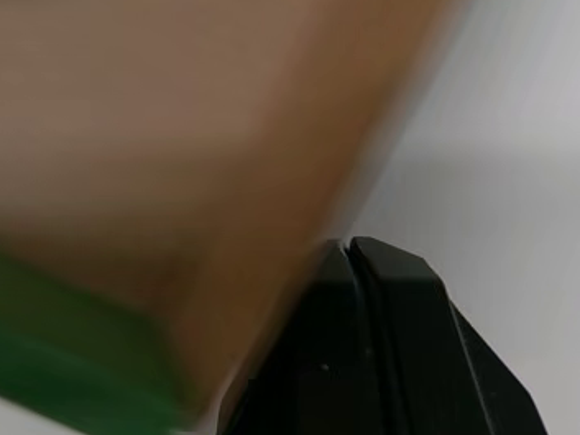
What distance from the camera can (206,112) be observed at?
0.105 meters

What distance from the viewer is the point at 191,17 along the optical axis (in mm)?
108

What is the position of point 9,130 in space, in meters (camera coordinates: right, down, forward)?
(-0.044, -0.014, 0.100)

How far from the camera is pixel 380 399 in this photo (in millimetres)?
64

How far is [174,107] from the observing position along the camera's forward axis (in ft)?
0.343

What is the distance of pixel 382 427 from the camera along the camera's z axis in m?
0.061

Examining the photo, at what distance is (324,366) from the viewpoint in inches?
2.57

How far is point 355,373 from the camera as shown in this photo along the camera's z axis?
0.214 feet

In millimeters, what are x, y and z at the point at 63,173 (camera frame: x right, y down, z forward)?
(-35, -7, 99)

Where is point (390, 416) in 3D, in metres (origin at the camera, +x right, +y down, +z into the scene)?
(0.010, 0.019, 0.062)

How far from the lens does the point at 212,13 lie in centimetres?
10.9

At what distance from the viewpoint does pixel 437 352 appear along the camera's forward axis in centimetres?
6.8
